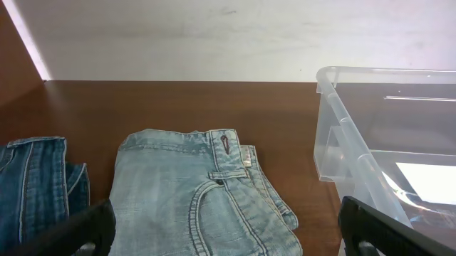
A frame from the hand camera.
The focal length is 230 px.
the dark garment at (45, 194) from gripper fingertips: 10 in
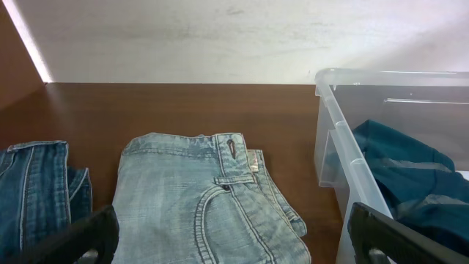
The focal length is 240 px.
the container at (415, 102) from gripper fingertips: 13 in
